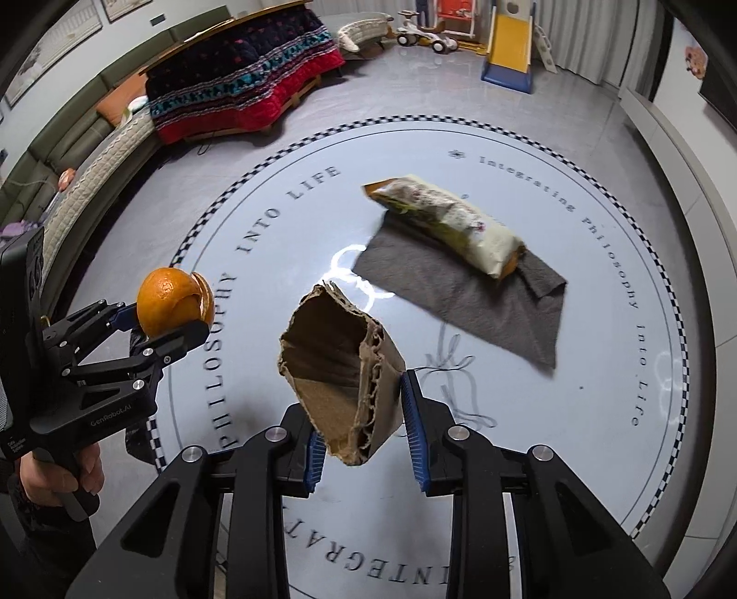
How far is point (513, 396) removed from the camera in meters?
0.23

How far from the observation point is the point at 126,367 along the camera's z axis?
10.9 cm

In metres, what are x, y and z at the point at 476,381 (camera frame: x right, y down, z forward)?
(0.101, 0.066, 0.246)

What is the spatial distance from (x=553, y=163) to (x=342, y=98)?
140.3cm

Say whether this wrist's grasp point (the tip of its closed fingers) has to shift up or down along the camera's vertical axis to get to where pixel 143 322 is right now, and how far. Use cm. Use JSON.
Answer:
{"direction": "up", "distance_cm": 2.9}

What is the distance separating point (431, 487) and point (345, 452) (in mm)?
26

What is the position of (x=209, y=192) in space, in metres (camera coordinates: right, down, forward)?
(-0.716, -0.535, 1.054)

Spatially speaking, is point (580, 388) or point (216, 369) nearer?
point (580, 388)

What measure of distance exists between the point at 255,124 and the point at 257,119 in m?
0.04

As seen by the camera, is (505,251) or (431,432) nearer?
(431,432)

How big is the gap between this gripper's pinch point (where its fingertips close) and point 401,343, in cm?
14.2

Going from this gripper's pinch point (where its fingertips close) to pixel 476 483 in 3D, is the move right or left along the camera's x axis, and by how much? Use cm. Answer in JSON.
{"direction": "right", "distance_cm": 2.5}

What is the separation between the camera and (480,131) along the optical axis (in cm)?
39.8

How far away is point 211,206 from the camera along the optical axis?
38.5cm

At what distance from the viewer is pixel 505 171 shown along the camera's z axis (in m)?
0.35

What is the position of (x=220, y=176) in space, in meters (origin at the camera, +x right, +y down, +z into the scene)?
(-0.691, -0.629, 1.090)

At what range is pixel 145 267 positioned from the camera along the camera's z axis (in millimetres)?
935

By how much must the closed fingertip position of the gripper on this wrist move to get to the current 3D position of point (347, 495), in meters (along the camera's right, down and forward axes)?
(-0.019, 0.129, 0.087)

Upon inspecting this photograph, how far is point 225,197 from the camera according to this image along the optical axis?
0.39 m

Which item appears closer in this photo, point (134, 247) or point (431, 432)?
point (431, 432)

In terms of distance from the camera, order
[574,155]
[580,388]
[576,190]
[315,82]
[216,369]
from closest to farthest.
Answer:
1. [580,388]
2. [216,369]
3. [576,190]
4. [574,155]
5. [315,82]

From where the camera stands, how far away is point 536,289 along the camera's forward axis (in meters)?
0.27

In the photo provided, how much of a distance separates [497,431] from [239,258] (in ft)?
1.15

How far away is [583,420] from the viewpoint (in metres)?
0.21

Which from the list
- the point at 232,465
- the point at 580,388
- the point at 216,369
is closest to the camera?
the point at 232,465

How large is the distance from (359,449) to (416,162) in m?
0.40

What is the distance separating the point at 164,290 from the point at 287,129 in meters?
1.41
